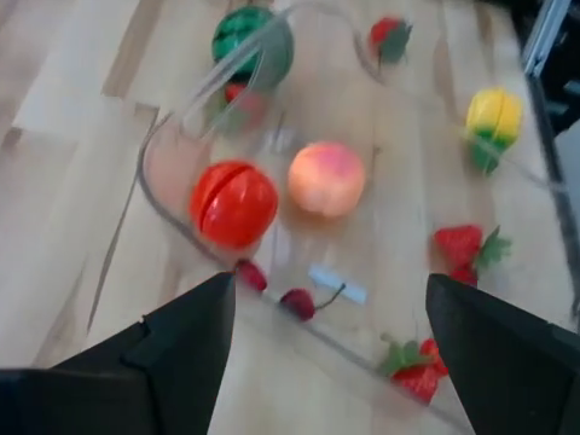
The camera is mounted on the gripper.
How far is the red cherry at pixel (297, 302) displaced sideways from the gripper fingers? Left 1.0 centimeters
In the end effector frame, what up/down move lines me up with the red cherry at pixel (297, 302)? Down 7.3 centimeters
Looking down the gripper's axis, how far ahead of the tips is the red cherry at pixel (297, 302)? 11.2 centimeters
